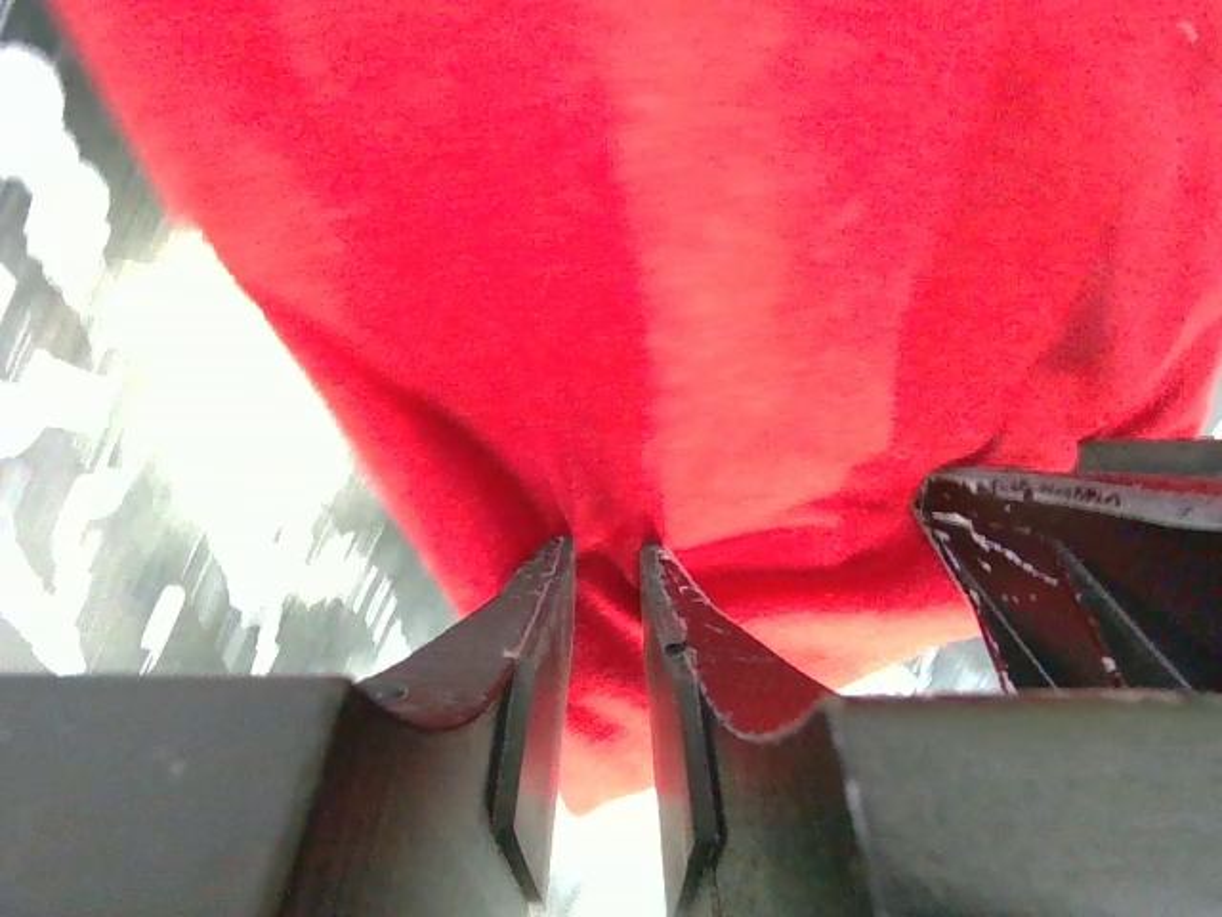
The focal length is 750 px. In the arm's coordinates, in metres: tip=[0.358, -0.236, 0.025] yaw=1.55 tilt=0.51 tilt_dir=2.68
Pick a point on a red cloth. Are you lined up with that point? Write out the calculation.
Red cloth: pixel (680, 272)
Spot straight below the gripper: (597, 547)
Offset right in the picture ≈ 0.015 m
Offset up in the picture ≈ 0.056 m
Picture right, in the arm's axes = (cos(yaw), sin(yaw)) = (cos(1.55), sin(1.55)) = (0.021, 1.000)
Picture up, in the arm's axes = (-sin(yaw), cos(yaw)) = (-1.000, 0.021)
Move = offset right × picture right + offset up × picture up = 0.015 × (0.021, 1.000) + 0.056 × (-1.000, 0.021) = (-0.056, 0.016) m
Goal = tip + move = (0.358, -0.236) + (-0.056, 0.016) = (0.302, -0.220) m
Distance to move = √((-0.056)² + 0.016²) = 0.058 m
Lined up (within 0.02 m)? 0.058 ≥ 0.02, so no
